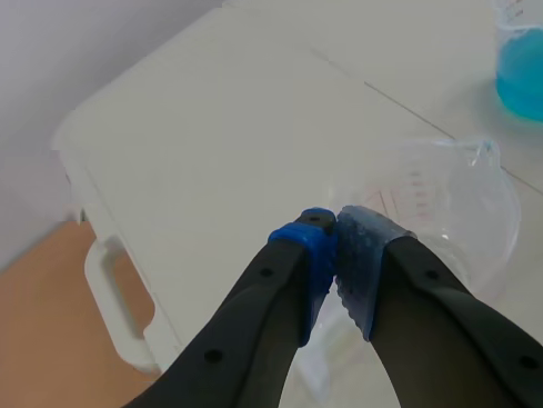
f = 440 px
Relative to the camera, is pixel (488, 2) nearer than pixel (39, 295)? yes
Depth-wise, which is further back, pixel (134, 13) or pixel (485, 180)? pixel (134, 13)
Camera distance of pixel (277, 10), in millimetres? roughly 500 millimetres
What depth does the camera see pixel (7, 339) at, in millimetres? roughly 664 millimetres
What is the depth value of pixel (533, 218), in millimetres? roughly 269 millimetres
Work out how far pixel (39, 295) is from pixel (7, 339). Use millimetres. roughly 74 millimetres
